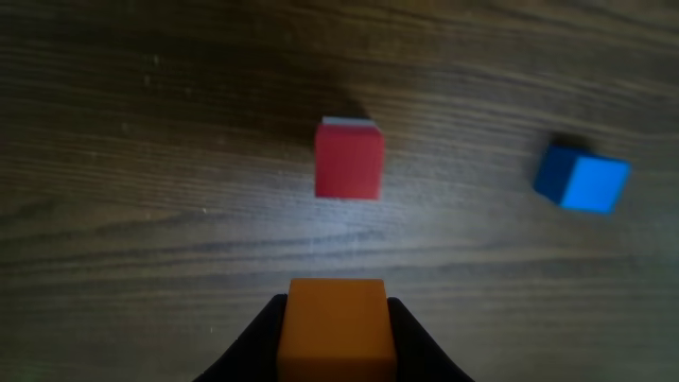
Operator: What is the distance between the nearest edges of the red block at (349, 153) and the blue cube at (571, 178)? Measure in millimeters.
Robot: 95
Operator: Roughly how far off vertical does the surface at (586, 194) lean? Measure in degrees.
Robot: 88
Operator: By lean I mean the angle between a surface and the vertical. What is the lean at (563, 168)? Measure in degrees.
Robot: 1
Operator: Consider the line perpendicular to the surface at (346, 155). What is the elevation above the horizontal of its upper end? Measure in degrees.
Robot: 88
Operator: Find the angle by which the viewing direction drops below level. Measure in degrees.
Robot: 71
